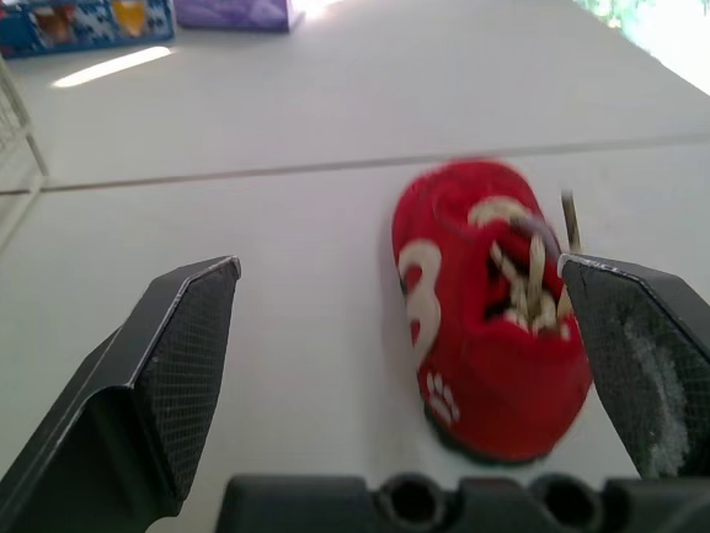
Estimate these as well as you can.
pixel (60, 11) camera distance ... 0.41 metres.
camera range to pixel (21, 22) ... 0.40 metres.
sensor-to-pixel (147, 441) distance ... 0.06 metres.
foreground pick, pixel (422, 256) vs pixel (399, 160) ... Pixel (422, 256).
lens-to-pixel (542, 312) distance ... 0.15 metres.
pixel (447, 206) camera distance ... 0.20 metres.
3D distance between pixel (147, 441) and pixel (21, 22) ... 0.49 metres.
